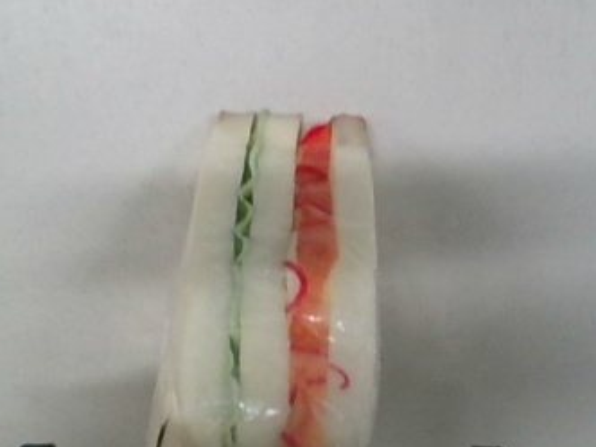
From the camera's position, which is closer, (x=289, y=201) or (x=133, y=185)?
(x=289, y=201)

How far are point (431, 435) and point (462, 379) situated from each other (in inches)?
0.90

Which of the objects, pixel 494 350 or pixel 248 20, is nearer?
pixel 248 20

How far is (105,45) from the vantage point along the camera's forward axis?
0.21 meters

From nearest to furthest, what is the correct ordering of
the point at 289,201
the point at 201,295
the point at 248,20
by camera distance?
the point at 201,295, the point at 289,201, the point at 248,20

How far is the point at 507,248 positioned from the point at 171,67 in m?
0.12

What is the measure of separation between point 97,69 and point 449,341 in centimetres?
14.5

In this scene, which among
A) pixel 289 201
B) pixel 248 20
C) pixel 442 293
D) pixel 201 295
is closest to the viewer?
pixel 201 295

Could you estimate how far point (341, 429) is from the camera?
0.14 metres

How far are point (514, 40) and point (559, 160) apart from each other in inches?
1.66

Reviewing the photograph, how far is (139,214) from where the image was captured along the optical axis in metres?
0.22

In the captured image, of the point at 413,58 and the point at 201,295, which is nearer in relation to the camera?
the point at 201,295

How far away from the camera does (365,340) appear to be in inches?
5.87

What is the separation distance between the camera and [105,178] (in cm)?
22.0

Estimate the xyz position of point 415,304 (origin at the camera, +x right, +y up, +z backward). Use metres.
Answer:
(0.040, -0.027, -0.234)

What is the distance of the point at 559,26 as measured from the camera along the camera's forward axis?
220 mm

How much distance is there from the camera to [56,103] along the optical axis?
8.44 inches

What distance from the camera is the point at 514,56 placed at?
0.22 m

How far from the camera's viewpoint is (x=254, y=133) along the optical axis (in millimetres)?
211

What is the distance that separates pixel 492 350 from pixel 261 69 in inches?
4.85

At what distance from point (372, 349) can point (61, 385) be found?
0.418 ft

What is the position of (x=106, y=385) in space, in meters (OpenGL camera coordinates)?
(-0.063, -0.054, -0.232)

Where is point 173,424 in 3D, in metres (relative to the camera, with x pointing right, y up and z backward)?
(-0.026, -0.042, -0.146)
